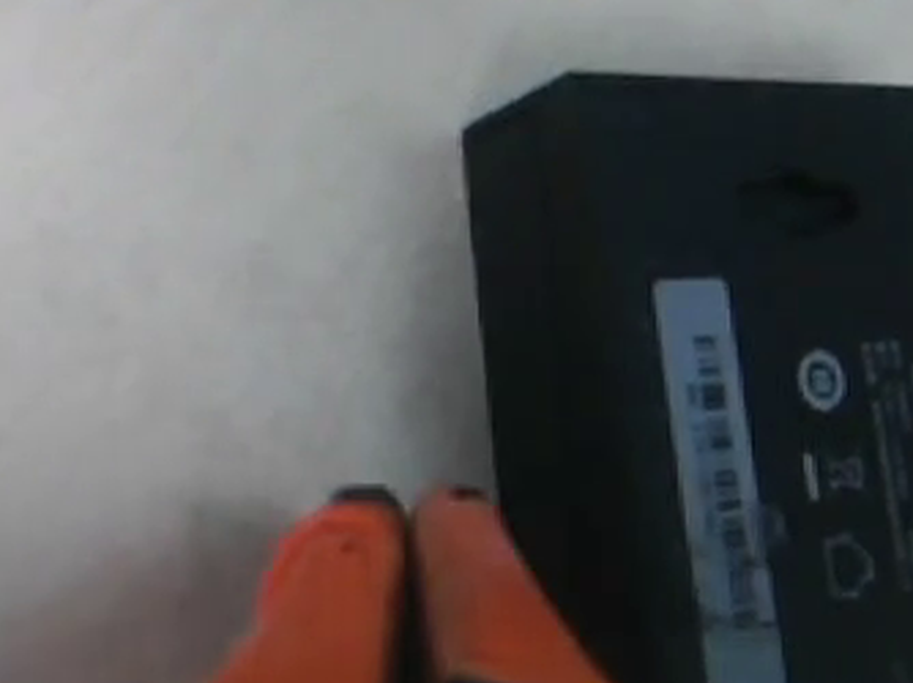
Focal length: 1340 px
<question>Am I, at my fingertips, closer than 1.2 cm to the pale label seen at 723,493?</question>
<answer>no</answer>
